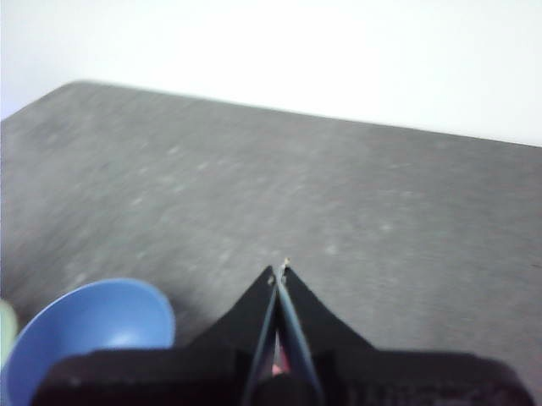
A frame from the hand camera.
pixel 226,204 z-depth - 59.9 centimeters.
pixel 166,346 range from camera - 36.1 centimeters.
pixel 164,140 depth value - 74.6 centimeters.
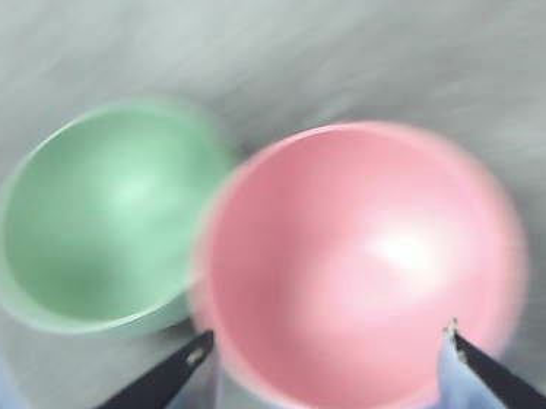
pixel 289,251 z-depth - 38.6 centimeters.
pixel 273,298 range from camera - 37.3 centimeters.
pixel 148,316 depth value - 35.3 centimeters.
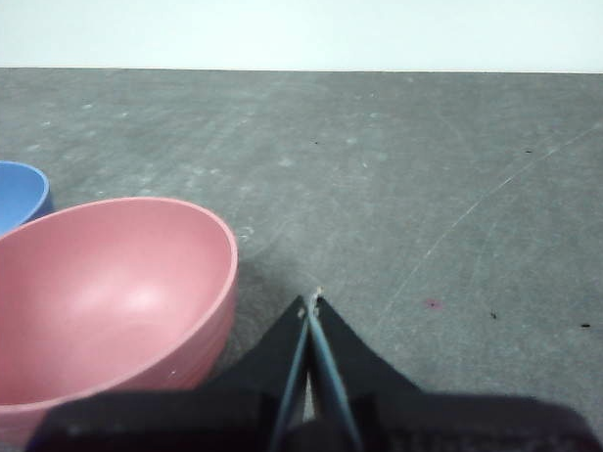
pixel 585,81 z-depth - 63.0 centimeters.
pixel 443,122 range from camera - 53.7 centimeters.
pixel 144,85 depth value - 74.0 centimeters.
